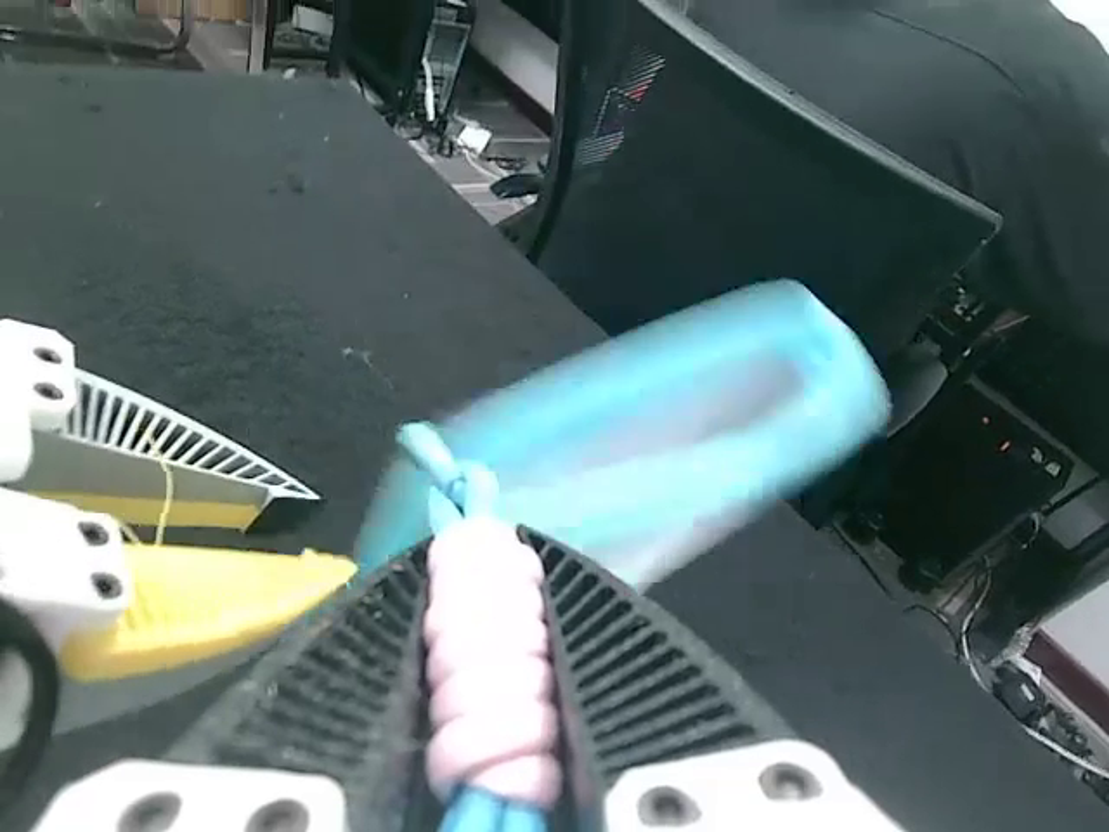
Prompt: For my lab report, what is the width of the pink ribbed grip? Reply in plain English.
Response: Approximately 0.016 meters.

